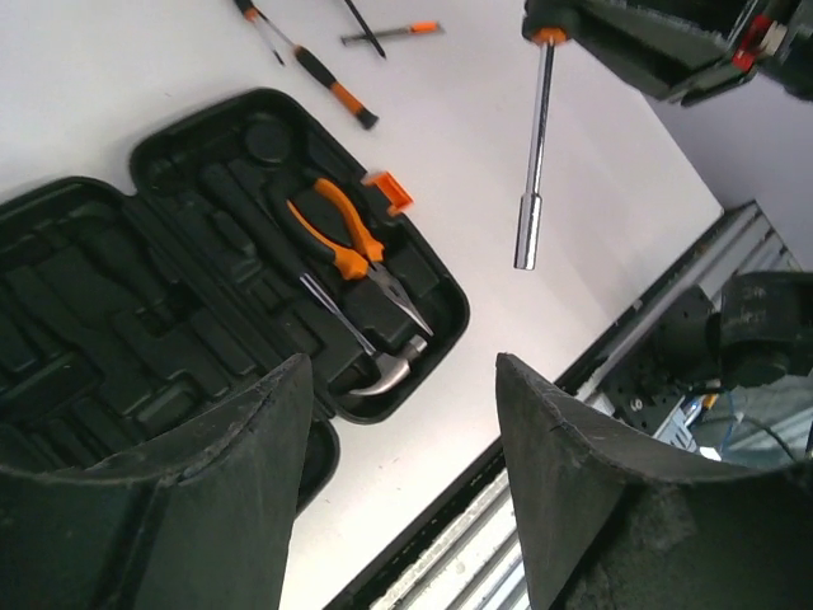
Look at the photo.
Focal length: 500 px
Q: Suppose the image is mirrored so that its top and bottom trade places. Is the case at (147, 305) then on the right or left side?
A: left
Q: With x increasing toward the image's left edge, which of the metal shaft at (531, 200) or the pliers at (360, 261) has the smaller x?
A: the metal shaft
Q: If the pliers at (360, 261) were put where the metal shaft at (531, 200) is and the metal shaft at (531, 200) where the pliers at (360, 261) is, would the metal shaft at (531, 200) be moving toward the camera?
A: no
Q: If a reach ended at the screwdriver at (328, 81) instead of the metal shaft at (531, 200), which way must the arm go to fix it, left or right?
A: right
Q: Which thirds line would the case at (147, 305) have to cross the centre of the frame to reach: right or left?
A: right
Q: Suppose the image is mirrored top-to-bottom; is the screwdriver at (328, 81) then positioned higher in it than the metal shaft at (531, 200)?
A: no
